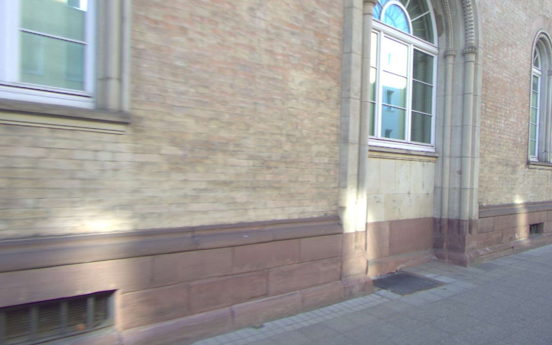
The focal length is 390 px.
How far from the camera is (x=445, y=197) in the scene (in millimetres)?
6299

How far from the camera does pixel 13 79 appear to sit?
10.4 feet

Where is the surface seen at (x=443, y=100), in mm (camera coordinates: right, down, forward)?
(2805, -1155, 6348)

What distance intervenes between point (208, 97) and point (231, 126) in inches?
12.3

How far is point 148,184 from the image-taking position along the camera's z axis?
3.16 meters

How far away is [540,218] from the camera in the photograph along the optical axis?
315 inches

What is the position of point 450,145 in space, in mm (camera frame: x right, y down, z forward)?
(2903, -436, 6303)

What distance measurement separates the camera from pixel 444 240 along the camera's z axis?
628 cm

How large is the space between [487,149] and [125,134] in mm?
6053

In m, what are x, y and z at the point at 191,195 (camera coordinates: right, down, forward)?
(-0.71, 0.19, 3.35)

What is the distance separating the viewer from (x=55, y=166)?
9.06ft

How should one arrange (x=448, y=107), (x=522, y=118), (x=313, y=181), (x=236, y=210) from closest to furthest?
(x=236, y=210)
(x=313, y=181)
(x=448, y=107)
(x=522, y=118)

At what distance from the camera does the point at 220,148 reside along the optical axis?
3514 mm

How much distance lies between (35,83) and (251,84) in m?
1.75

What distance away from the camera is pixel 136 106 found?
10.1 feet

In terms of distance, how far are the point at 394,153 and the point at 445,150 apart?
1.25 metres

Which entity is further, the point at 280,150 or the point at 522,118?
the point at 522,118

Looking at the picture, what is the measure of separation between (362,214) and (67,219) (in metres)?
3.03

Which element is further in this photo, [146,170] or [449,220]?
[449,220]

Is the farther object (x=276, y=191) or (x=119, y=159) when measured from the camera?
(x=276, y=191)

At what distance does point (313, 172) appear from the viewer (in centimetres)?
417

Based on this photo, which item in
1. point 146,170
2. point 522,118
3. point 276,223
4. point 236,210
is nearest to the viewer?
point 146,170

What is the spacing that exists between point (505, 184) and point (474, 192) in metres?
1.37
